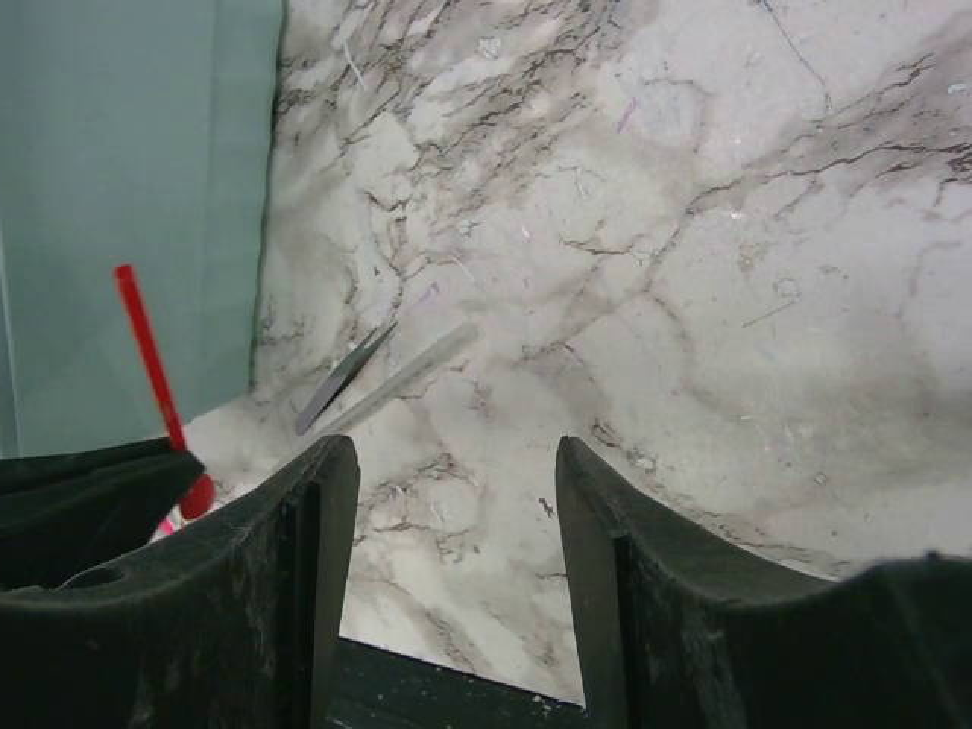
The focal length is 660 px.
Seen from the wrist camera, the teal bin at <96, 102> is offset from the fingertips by 5.8 in left.
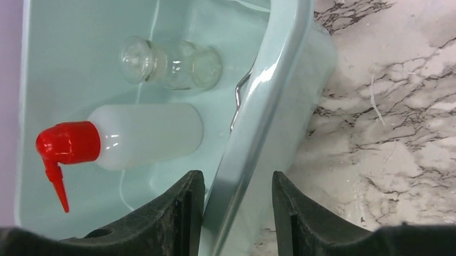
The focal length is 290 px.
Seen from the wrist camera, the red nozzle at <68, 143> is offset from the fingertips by 5.1 in left.
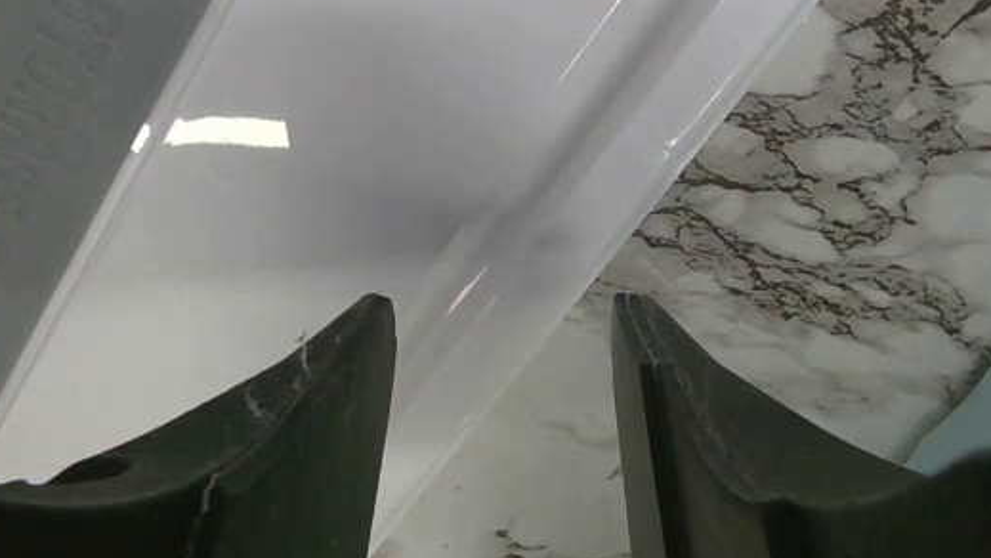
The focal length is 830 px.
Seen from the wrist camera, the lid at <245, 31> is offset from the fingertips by 1.9 in left.
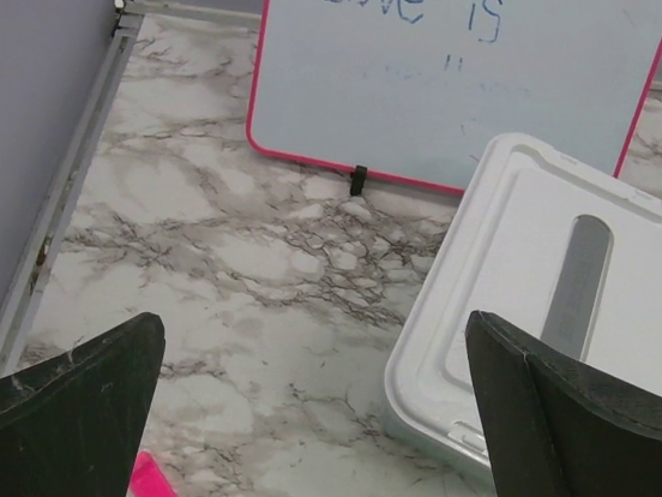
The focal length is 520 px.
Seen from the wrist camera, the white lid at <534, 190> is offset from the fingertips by 6.8 in right.
